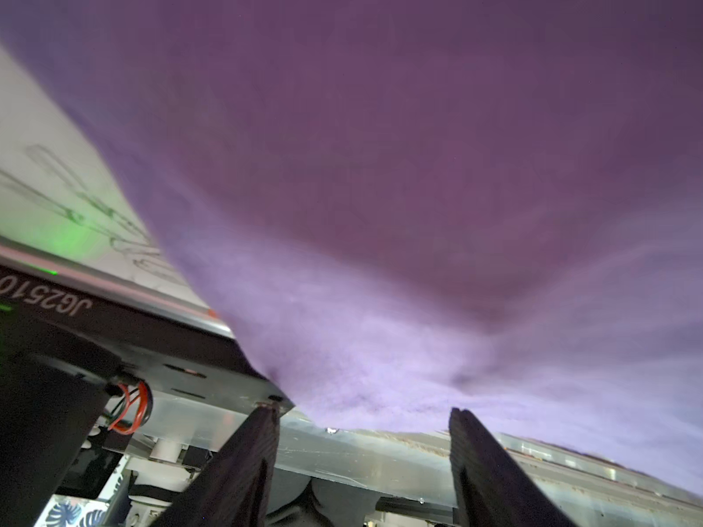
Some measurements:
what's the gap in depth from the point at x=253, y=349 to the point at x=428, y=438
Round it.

7 centimeters

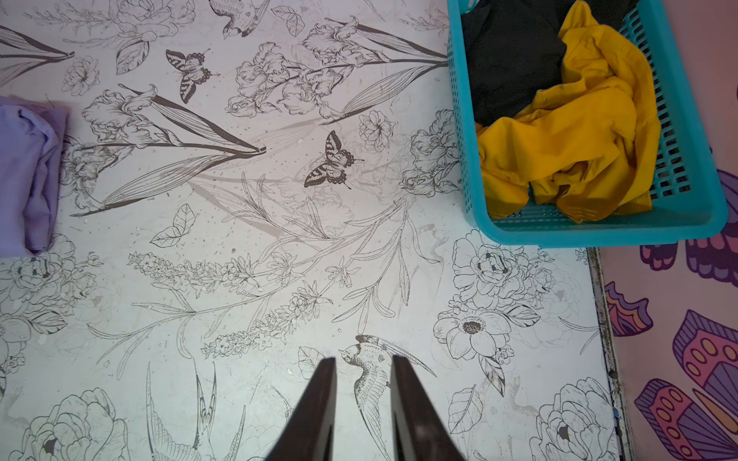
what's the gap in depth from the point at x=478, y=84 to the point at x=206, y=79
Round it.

8 centimeters

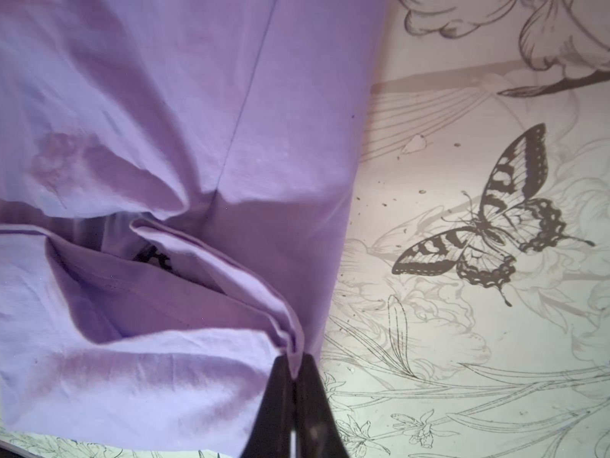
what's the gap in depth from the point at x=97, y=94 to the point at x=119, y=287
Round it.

3 centimeters

